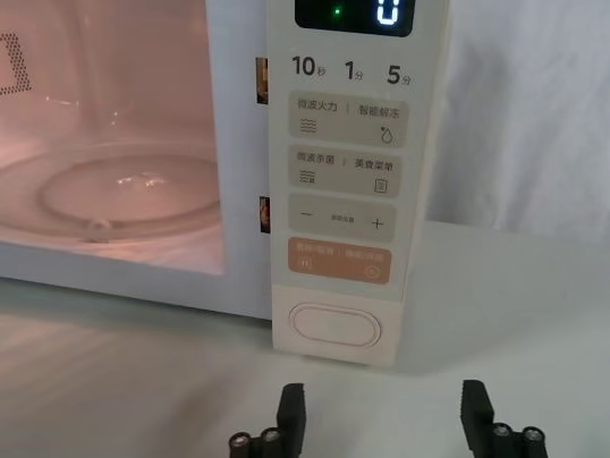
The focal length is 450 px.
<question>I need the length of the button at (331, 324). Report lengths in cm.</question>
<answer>5.7 centimetres</answer>
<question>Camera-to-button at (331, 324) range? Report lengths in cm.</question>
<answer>27.7 centimetres</answer>
